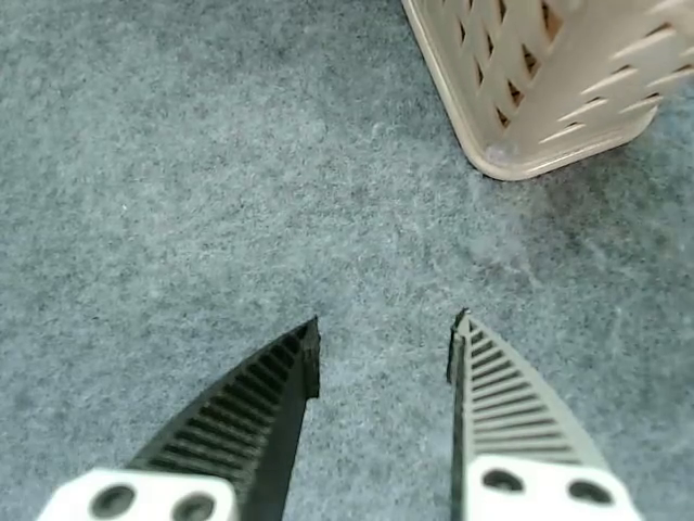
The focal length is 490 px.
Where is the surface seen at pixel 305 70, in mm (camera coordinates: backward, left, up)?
(-190, 16, 73)

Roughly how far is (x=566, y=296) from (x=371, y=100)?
0.327 feet

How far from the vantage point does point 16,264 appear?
0.612ft

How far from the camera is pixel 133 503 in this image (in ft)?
0.23

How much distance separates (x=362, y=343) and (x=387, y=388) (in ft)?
0.06

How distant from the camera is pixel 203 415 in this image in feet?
0.31

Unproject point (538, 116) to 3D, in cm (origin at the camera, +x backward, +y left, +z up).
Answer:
(-13.5, -5.3, 3.9)

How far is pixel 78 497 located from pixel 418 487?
11.6 cm

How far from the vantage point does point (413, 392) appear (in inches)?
6.54

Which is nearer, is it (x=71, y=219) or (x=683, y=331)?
(x=683, y=331)

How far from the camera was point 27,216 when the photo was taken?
19.0 cm

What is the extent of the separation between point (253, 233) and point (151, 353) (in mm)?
56

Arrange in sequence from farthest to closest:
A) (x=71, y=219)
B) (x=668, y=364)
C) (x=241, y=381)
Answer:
(x=71, y=219) → (x=668, y=364) → (x=241, y=381)

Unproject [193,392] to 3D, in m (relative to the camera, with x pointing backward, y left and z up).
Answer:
(-0.173, 0.054, -0.047)

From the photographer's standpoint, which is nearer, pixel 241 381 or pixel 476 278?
pixel 241 381

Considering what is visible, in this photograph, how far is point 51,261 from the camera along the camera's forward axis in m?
0.18

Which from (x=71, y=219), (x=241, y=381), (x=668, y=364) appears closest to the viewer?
(x=241, y=381)

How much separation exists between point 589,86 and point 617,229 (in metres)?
0.07

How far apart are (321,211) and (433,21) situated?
7.7 centimetres

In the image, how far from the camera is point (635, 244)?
0.551 feet

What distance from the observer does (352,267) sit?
6.90 inches

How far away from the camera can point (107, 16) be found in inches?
7.96

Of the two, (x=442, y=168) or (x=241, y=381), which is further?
(x=442, y=168)
